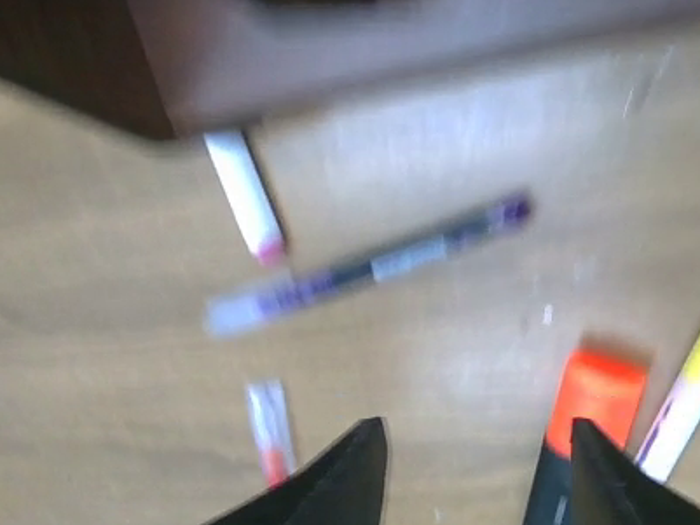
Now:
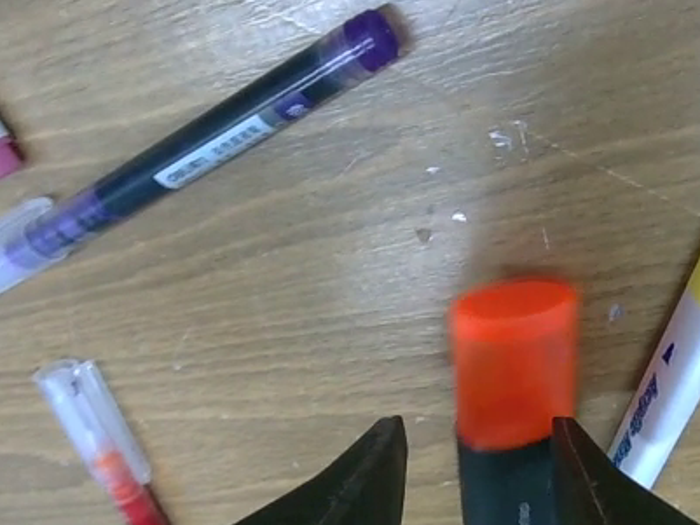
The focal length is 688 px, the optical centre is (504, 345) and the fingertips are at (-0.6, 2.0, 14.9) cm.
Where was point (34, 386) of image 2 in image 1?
[235, 399]
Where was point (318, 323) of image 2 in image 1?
[444, 376]
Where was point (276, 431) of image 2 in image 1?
[397, 450]
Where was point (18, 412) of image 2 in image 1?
[215, 417]
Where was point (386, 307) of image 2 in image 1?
[491, 369]
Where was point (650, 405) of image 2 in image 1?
[653, 445]
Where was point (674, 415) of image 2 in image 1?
[669, 454]
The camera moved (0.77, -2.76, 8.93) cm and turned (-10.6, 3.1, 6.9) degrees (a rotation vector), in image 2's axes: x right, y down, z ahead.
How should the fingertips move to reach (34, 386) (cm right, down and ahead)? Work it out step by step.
Same point in image 1: (235, 399)
Lens distortion: small
With the camera's turn undone = (235, 399) rotated by (10.6, -3.1, -6.9) degrees = (193, 306)
Disparity in x = 193 - 34 = 159 px
Pixels from centre = 193 - 504 = -311 px
Depth = (focal length * move right - pixels from centre * move ahead) / disparity = (688 * 0.77 - (-311) * 8.93) / 159 = (529.76 - (-2777.23)) / 159 = 3306.99 / 159 = 20.8 cm
Right of the camera ~ -14.4 cm
Down from the camera ~ 1.3 cm
Offset = (right, down, depth) - fingertips = (-14.4, 1.3, 20.8) - (-0.6, 2.0, 14.9) = (-13.8, -0.7, 5.9) cm
Between the fingers? no
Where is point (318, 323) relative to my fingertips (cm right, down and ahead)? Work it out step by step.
Same point in image 1: (444, 376)
Lens distortion: small
With the camera's turn undone = (444, 376) rotated by (10.6, -3.1, -6.9) degrees = (402, 258)
Disparity in x = 402 - 318 = 84 px
Pixels from centre = 402 - 504 = -102 px
Depth = (focal length * move right - pixels from centre * move ahead) / disparity = (688 * 0.77 - (-102) * 8.93) / 84 = (529.76 - (-910.86)) / 84 = 1440.62 / 84 = 17.2 cm
Right of the camera = (x - centre x) * depth / focal length = (318 - 504) * 17.2 / 688 = -4.6 cm
Down from the camera = (y - centre y) * depth / focal length = (323 - 345) * 17.2 / 688 = -0.5 cm
Offset = (right, down, depth) - fingertips = (-4.6, -0.5, 17.2) - (-0.6, 2.0, 14.9) = (-4.0, -2.5, 2.3) cm
Between the fingers? no
